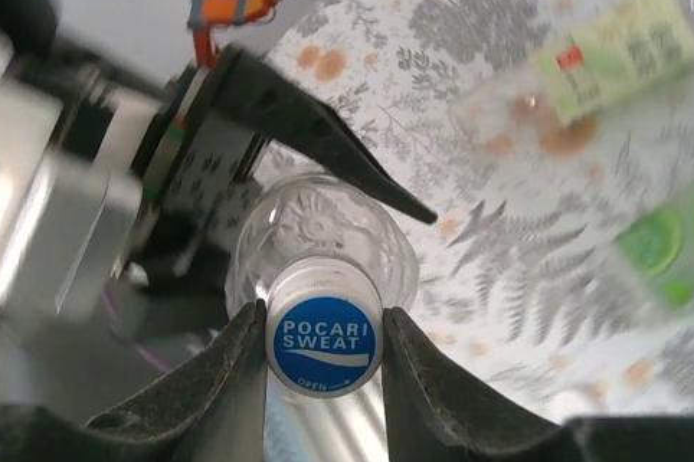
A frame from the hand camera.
<question>Which way do you tap the cap at column 323, row 334, left or right in this view, to open the gap between it and the yellow bottle at column 612, row 51?</question>
<answer>Left</answer>
<question>Between the claim that the cap at column 323, row 334 is further left than the yellow bottle at column 612, row 51 and the claim that the yellow bottle at column 612, row 51 is further left than the cap at column 323, row 334, which is mistaken, the second claim or the first claim?</question>
<answer>The second claim</answer>
